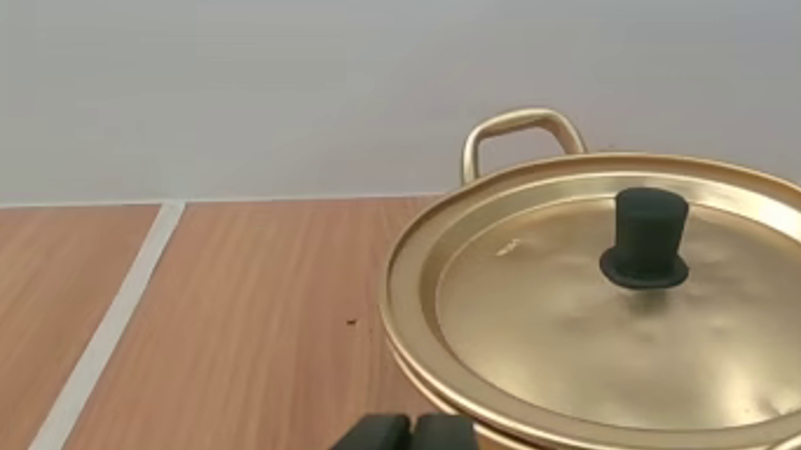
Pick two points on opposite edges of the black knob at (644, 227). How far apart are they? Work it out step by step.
True span ≈ 3.2 cm
Opposite edges: (644, 188), (644, 289)
Apparent span = 289 - 188 = 101 px
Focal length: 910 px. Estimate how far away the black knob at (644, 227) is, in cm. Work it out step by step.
Distance from the camera = focal length * true span / apparent span = 910 * 3.2 / 101 = 28.8 cm
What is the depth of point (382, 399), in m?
0.35
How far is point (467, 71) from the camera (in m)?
0.47
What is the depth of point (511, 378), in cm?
25.7
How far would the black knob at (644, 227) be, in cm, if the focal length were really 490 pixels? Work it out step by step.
Distance from the camera = focal length * true span / apparent span = 490 * 3.2 / 101 = 15.5 cm
